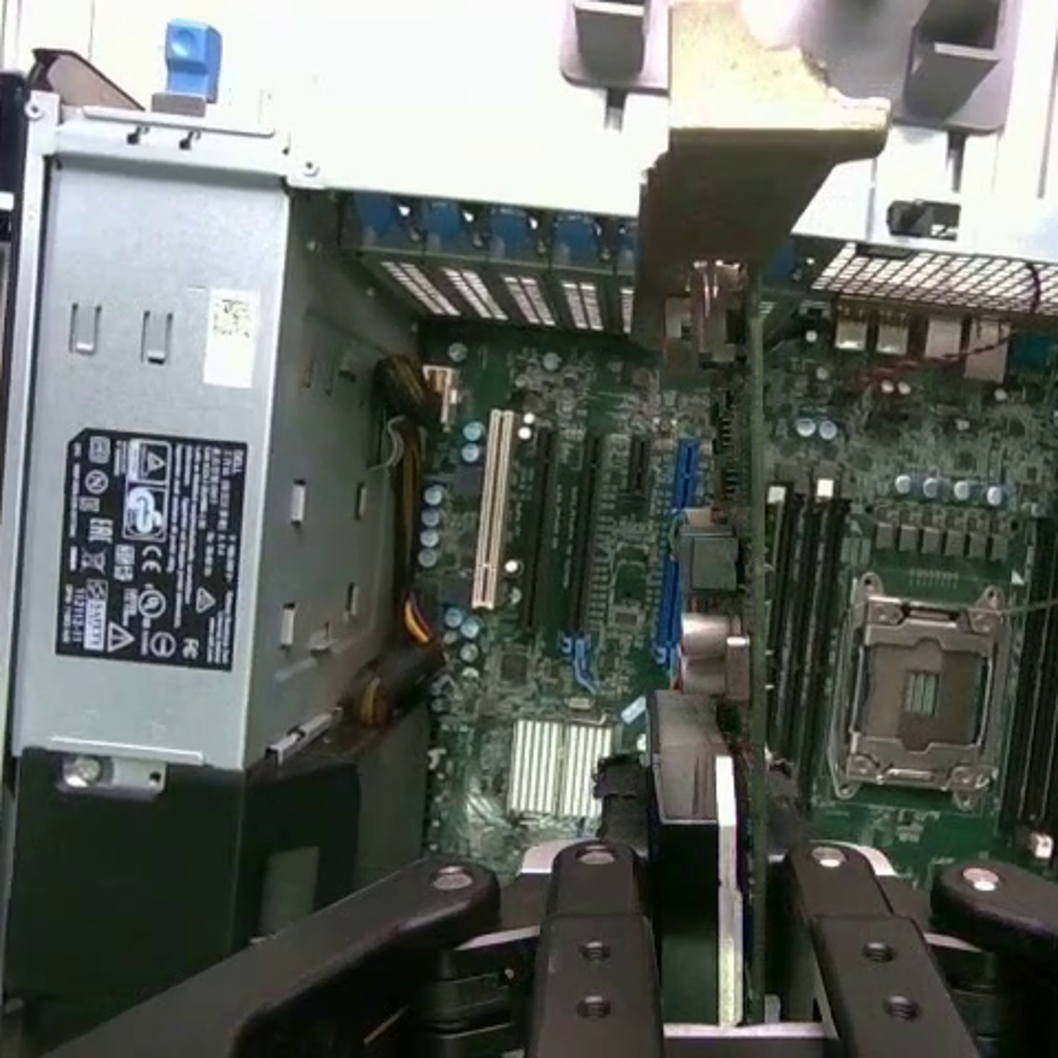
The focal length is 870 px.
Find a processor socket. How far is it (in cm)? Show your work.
Location: (922, 666)
Opposite edges: (909, 786), (930, 602)
Span in the image = sqrt((930 - 909)^2 + (786 - 602)^2) = 185 px
Real span: about 8.3 cm
Distance from the camera = focal length * real span / span in the image = 870 * 8.3 / 185 = 39.0 cm
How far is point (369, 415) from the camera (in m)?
0.328
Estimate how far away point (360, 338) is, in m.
0.306
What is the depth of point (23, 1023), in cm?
25.0
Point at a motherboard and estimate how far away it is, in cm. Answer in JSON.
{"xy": [951, 534], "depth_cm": 38.4}
